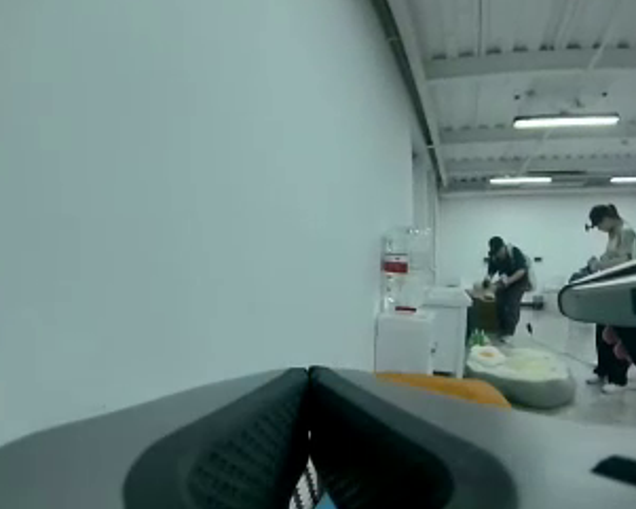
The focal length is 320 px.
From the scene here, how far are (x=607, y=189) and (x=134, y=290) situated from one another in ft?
21.577

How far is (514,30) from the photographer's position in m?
1.999

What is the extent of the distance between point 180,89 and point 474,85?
10.458ft

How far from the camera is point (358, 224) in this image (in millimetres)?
1443

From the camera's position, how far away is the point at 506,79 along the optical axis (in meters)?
2.569

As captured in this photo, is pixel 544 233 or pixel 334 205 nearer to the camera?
pixel 334 205

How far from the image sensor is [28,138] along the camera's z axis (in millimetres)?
291

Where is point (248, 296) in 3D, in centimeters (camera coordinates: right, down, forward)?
(-15.9, 9.9, 72.6)

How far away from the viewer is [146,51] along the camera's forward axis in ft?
1.421

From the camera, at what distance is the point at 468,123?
11.674 ft

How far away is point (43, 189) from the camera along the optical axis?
1.042 feet

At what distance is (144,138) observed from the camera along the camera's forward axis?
1.491 feet

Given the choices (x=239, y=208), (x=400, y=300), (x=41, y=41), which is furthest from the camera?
(x=400, y=300)

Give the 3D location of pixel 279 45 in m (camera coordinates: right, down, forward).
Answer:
(-0.113, -0.620, 0.823)

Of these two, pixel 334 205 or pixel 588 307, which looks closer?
pixel 588 307

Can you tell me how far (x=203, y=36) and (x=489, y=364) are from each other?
10.878 ft

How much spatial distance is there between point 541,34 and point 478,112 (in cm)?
130.2

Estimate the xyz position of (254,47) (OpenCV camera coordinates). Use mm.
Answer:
(-165, -533, 713)

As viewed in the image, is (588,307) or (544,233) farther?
(544,233)

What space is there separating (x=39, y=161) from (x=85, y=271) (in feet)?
0.513

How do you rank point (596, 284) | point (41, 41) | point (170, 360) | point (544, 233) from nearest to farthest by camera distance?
point (596, 284)
point (41, 41)
point (170, 360)
point (544, 233)

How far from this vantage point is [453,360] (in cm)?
273.6

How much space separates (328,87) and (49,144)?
3.469 feet
